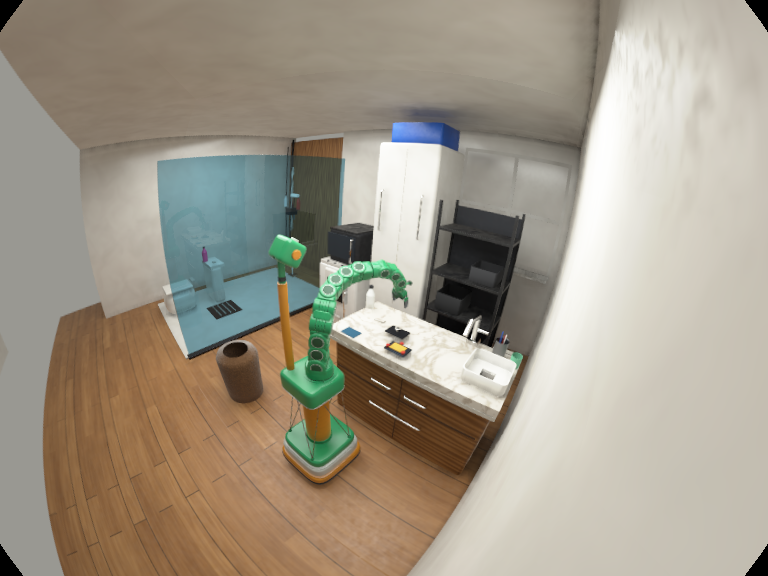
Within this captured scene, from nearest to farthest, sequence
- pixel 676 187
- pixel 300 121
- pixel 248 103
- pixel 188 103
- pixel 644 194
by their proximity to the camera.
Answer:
pixel 676 187, pixel 644 194, pixel 188 103, pixel 248 103, pixel 300 121

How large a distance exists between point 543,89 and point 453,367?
1830 mm

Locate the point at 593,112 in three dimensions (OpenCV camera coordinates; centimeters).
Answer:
(100.8, -84.5, 87.8)

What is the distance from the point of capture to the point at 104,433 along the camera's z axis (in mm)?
1347

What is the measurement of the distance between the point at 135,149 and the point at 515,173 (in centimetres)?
525.6

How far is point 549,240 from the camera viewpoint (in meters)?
2.758

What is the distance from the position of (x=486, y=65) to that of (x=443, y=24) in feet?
1.482

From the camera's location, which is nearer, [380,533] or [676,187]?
[676,187]

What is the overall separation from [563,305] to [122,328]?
16.113 feet

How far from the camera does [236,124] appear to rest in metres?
2.954

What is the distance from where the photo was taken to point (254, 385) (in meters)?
2.212

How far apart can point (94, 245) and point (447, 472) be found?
17.216ft

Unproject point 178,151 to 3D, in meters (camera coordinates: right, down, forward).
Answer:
(-3.252, -2.160, 3.184)

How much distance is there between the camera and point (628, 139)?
26.3 cm

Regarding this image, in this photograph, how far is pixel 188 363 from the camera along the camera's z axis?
2.517 m

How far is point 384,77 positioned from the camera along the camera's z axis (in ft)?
4.845

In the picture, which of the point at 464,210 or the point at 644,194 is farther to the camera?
the point at 464,210

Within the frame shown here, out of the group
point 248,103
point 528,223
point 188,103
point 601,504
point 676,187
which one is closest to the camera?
point 601,504

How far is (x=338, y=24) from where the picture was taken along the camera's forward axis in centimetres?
78.9

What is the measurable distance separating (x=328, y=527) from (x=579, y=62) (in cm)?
286.6

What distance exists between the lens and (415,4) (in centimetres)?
61.7

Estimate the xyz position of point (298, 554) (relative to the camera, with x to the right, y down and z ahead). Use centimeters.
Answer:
(-52.2, 162.8, 108.3)

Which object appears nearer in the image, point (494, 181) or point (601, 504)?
point (601, 504)
